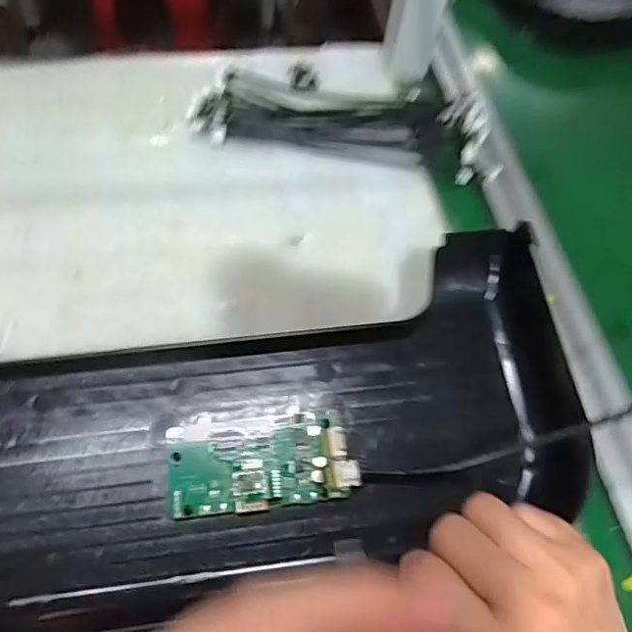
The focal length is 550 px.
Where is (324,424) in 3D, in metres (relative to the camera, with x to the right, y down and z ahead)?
(0.005, 0.061, 0.308)

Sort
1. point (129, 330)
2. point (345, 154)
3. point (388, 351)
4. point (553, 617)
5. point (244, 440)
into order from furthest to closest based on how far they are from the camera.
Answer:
point (345, 154) > point (129, 330) > point (388, 351) > point (244, 440) > point (553, 617)

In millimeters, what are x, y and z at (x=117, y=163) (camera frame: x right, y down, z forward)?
(-166, -128, 456)

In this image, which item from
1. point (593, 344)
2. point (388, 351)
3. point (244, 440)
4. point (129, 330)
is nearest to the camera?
point (244, 440)

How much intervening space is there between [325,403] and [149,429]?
0.328 feet

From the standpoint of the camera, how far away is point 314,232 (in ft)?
1.42

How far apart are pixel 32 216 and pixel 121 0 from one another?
4.421 ft

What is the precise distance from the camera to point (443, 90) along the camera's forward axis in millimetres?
565

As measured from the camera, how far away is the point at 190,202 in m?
0.44

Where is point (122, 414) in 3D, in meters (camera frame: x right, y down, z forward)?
(-0.109, 0.056, 0.307)

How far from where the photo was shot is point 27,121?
18.65 inches

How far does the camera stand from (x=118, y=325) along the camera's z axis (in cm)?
37.2

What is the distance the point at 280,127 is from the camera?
1.614 feet

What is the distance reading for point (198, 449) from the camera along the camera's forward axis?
298 mm

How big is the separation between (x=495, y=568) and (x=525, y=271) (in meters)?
0.17

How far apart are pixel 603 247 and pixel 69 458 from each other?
0.69 metres

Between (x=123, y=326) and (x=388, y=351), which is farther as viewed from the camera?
(x=123, y=326)

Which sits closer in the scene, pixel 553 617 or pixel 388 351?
pixel 553 617

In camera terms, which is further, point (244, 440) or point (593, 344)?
point (593, 344)

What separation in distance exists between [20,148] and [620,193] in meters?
0.69

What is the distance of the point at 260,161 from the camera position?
1.546 feet

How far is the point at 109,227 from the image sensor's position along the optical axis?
416 mm

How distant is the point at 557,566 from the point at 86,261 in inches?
13.68
